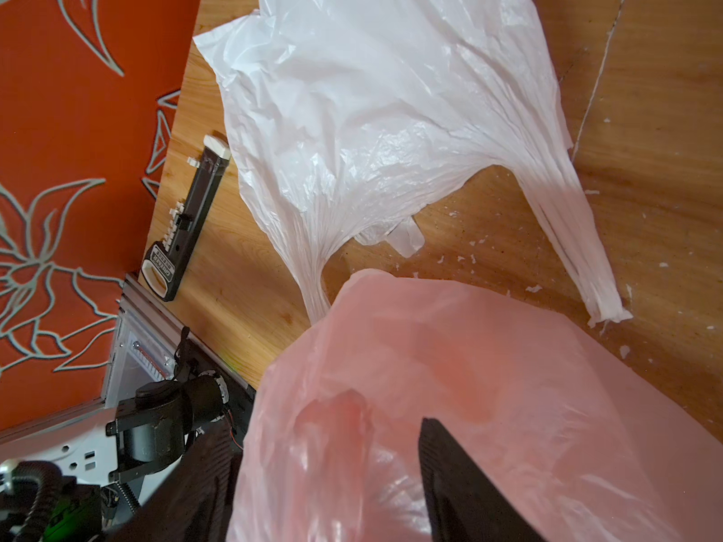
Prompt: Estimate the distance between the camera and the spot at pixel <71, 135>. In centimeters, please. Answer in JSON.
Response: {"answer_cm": 41.1}

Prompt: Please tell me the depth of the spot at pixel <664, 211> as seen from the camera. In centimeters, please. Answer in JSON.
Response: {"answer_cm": 25.2}

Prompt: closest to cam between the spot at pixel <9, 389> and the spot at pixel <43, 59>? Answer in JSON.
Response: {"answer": "spot at pixel <43, 59>"}

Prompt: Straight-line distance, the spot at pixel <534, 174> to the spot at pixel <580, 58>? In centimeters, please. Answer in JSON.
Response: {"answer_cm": 10.1}

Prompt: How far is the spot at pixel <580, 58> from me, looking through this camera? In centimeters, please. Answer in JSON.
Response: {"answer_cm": 26.7}

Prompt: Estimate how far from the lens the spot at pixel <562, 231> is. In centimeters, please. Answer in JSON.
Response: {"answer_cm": 25.8}

